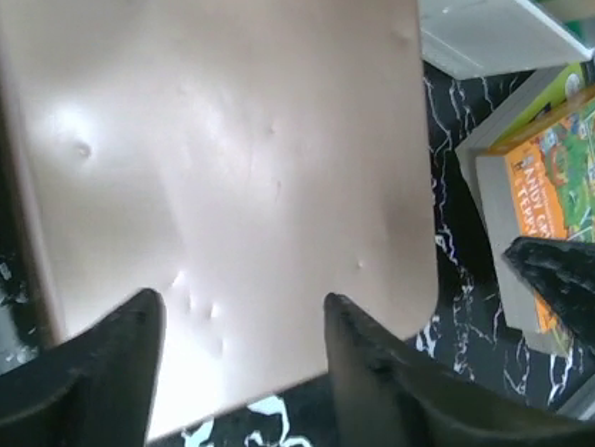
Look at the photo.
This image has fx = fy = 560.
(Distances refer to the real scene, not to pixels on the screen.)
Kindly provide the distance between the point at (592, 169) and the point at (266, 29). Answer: About 29.6 cm
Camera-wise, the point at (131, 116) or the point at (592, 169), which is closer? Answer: The point at (131, 116)
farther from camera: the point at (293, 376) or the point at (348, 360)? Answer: The point at (293, 376)
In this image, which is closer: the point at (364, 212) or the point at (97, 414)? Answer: The point at (97, 414)
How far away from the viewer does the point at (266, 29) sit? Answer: About 21.3 cm
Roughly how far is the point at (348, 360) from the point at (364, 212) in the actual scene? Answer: About 14.5 cm
